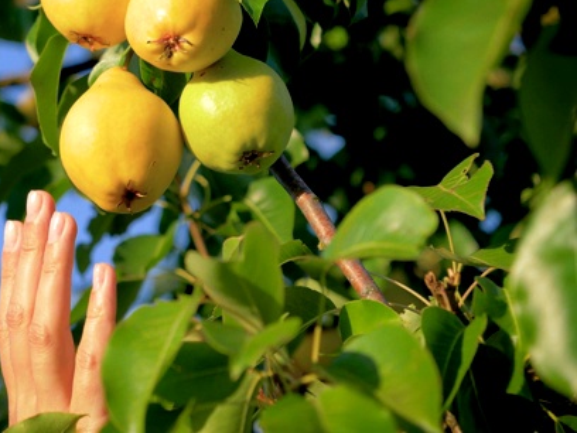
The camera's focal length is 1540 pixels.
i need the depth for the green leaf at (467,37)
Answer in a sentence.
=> From the lens, the green leaf at (467,37) is about 52.6 cm away.
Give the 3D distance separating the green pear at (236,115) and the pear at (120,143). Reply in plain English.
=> Straight-line distance, the green pear at (236,115) to the pear at (120,143): 5.9 cm.
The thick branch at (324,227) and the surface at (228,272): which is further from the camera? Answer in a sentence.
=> Of the thick branch at (324,227) and the surface at (228,272), the one sitting further away is the thick branch at (324,227).
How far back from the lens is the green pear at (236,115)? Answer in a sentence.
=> The distance between the lens and the green pear at (236,115) is 75.1 cm.
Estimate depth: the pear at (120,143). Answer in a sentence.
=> The camera sees the pear at (120,143) at a depth of 74.3 cm.
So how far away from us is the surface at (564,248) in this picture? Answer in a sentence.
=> From the look of it, the surface at (564,248) is 53.4 cm from the camera.
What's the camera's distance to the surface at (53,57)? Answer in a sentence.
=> The surface at (53,57) sits 85.6 cm from the camera.
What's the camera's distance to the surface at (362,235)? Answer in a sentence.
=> The distance from the camera to the surface at (362,235) is 60.9 cm.
